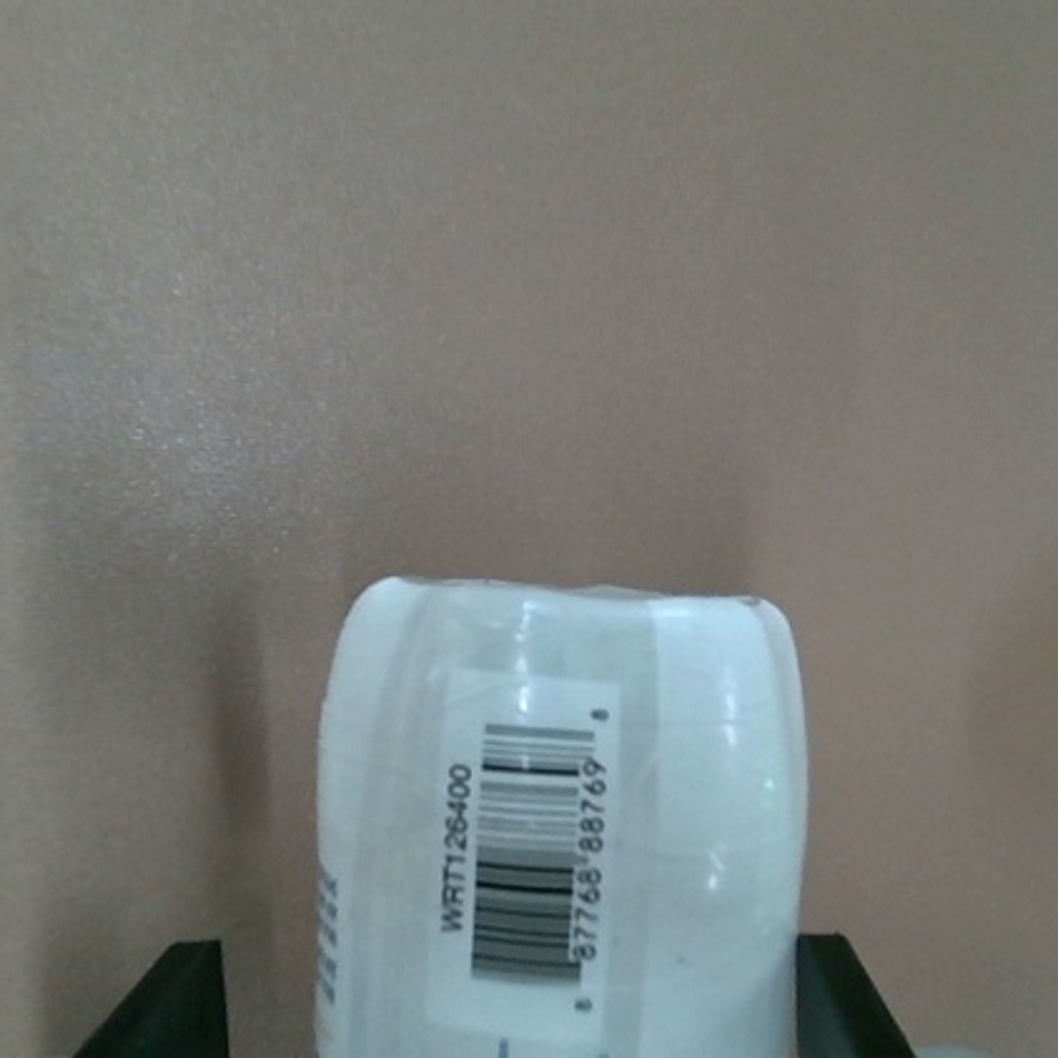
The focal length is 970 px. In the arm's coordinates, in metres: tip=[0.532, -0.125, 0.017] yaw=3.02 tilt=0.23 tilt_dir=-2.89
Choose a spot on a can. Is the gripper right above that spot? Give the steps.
Can: at (562, 873)
Spot straight below the gripper: (511, 953)
Gap right in the picture ≈ 0.000 m
Gap up in the picture ≈ 0.027 m
Picture right, in the arm's axes = (cos(yaw), sin(yaw)) = (cos(3.02), sin(3.02)) = (-0.993, 0.121)
Picture up, in the arm's axes = (-sin(yaw), cos(yaw)) = (-0.121, -0.993)
Move = gap right × picture right + gap up × picture up = 0.000 × (-0.993, 0.121) + 0.027 × (-0.121, -0.993) = (-0.003, -0.027) m
Target = tip + move = (0.532, -0.125) + (-0.003, -0.027) = (0.529, -0.152) m
Length of the move = √((-0.003)² + (-0.027)²) = 0.027 m
Lined up (within 0.02 m)? 0.027 ≥ 0.02, so no
